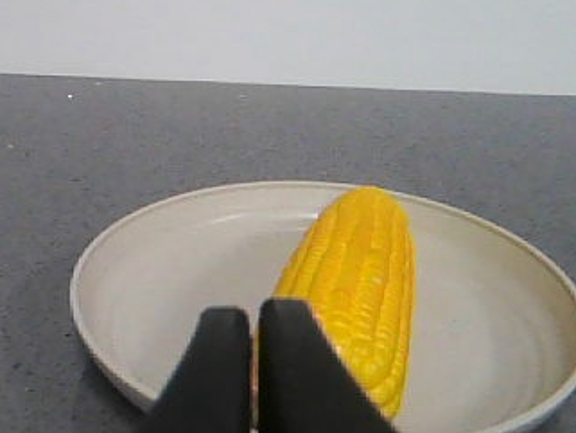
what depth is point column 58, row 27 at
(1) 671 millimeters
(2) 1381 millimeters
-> (1) 671 millimeters
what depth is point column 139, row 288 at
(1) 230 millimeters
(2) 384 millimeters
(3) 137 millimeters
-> (2) 384 millimeters
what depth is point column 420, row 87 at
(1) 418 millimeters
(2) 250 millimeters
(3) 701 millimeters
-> (3) 701 millimeters
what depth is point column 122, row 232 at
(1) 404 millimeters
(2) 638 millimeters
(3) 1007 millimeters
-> (1) 404 millimeters
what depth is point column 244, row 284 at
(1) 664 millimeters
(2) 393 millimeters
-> (2) 393 millimeters
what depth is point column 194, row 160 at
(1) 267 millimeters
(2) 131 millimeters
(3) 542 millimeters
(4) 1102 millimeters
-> (3) 542 millimeters
